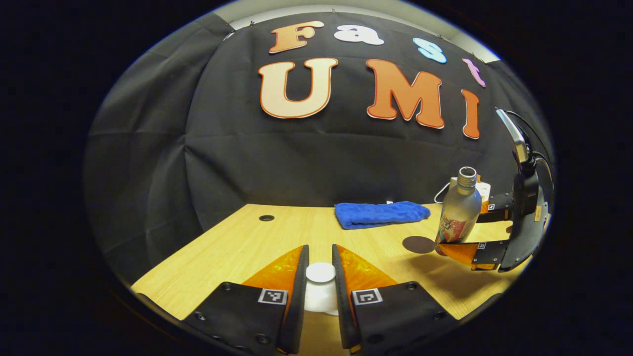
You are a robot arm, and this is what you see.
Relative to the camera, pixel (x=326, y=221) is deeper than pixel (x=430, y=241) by 212 mm.
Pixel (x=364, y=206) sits 579 mm from the camera.
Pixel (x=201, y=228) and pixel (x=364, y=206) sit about 773 mm from each other.
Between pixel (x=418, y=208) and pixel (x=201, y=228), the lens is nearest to pixel (x=418, y=208).
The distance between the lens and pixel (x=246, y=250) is 317 mm.
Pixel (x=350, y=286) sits 76 mm from the camera.
